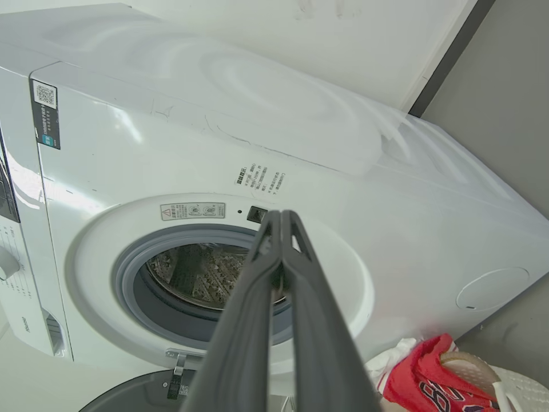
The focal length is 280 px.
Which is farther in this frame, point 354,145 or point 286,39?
point 286,39

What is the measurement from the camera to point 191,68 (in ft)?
1.32

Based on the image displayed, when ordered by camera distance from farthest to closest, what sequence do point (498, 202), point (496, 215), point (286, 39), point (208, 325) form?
point (286, 39) → point (208, 325) → point (498, 202) → point (496, 215)

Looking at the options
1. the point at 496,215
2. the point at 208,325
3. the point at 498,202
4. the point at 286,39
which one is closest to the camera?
the point at 496,215

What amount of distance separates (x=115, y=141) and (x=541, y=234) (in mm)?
553

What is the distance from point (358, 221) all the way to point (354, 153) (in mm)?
90

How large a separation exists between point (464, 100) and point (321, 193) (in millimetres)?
648

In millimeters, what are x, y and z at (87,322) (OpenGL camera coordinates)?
(-327, -204, -490)

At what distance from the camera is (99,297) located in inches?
18.47

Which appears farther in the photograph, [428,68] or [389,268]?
[428,68]

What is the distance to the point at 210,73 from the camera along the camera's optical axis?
1.371 ft

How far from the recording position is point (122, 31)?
1.394ft

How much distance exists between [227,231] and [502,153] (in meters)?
0.59

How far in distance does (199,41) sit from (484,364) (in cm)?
72.1

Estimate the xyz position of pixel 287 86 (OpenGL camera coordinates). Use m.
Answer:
(0.024, 0.225, -0.525)

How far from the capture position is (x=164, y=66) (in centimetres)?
36.9

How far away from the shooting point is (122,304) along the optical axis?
47.9 cm

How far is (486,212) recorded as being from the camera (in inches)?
14.37

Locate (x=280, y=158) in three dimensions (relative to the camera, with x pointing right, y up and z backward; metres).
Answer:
(0.006, 0.049, -0.290)

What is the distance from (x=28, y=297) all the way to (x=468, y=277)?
698 millimetres

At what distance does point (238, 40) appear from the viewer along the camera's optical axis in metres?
0.76

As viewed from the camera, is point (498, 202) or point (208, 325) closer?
point (498, 202)

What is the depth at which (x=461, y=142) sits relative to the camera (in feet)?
2.28
